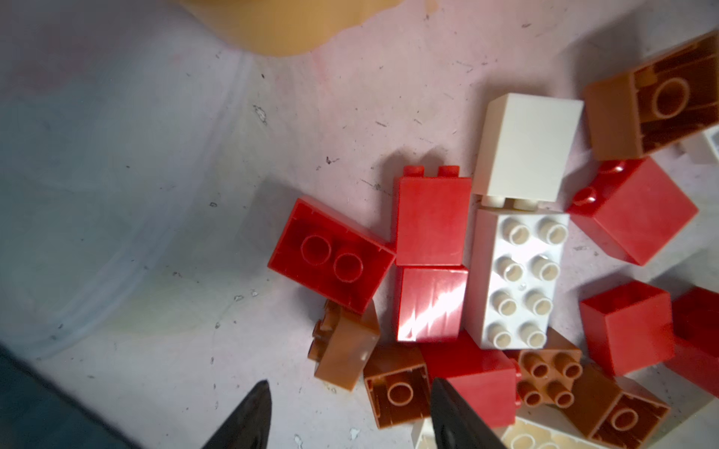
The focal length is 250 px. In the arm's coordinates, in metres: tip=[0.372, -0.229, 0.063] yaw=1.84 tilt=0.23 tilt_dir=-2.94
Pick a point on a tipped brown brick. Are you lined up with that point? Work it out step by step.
Tipped brown brick: at (344, 349)
Spot straight below the gripper: (350, 346)
Offset right in the image ≈ -0.002 m
Offset up in the image ≈ -0.001 m
Image right, in the arm's axes = (cos(yaw), sin(yaw)) = (cos(1.84), sin(1.84)) = (-0.266, 0.964)
Image up, in the arm's axes = (-sin(yaw), cos(yaw)) = (-0.964, -0.266)
Move = offset right · image right + offset up · image up = -0.002 · (-0.266, 0.964) + (-0.001) · (-0.964, -0.266) = (0.001, -0.002) m
New position = tip + move = (0.372, -0.229) + (0.001, -0.002) = (0.373, -0.231) m
Distance to move = √(0.001² + (-0.002)²) = 0.002 m
Lined up (within 0.02 m)? 0.002 < 0.02, so yes
